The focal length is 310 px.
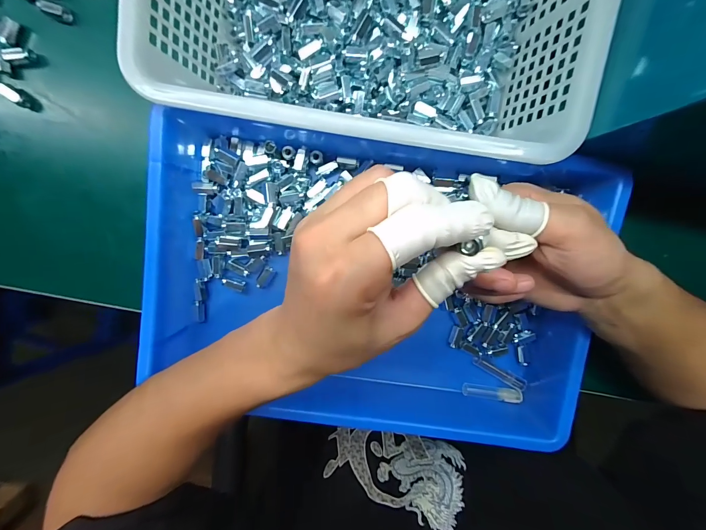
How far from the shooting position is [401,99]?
275 mm

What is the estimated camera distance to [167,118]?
0.236 meters

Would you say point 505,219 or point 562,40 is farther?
point 562,40

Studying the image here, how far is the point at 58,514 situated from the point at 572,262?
35.1cm

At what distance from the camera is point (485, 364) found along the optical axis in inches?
12.41

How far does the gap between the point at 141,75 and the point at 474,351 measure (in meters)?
0.353

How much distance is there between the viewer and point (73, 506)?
20.3 cm

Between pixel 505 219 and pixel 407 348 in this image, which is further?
pixel 407 348

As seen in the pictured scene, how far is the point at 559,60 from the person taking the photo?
0.231 meters

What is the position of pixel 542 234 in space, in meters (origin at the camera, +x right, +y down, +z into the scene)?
(0.101, -0.016, 0.166)

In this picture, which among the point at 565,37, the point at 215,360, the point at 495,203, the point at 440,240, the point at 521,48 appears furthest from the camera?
the point at 521,48

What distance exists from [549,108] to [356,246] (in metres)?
0.217

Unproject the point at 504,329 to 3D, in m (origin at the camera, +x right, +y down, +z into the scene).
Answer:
(0.151, 0.065, 0.312)

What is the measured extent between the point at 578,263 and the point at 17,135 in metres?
0.473

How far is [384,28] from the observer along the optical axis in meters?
0.260

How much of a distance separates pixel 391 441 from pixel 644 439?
0.223 meters

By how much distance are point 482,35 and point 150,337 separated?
0.375 metres

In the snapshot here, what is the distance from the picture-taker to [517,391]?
1.039 feet

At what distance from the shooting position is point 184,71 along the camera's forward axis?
0.245m

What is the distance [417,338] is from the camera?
0.325 m

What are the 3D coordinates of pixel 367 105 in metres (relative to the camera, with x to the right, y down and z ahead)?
(0.013, -0.140, 0.272)

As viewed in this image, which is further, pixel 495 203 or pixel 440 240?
pixel 495 203

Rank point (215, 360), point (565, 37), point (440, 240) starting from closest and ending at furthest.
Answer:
point (440, 240) → point (215, 360) → point (565, 37)
